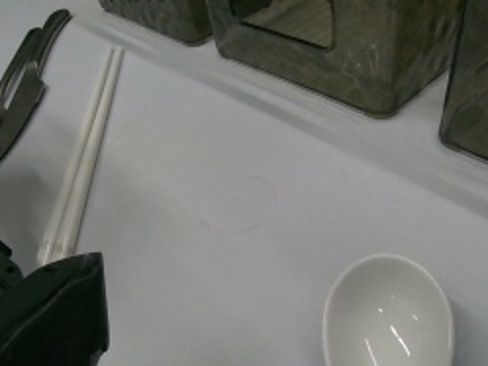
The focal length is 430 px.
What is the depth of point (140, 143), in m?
0.256
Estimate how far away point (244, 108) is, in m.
0.261
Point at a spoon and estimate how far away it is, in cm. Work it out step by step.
Pixel: (390, 353)
Opposite edges: (326, 362), (451, 362)
Size in pixels = 451 - 326 = 125 px
True size ≈ 4.0 cm
Distance = focal length × true size / size in pixels = 430 × 4.0 / 125 = 13.8 cm
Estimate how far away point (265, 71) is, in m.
0.282
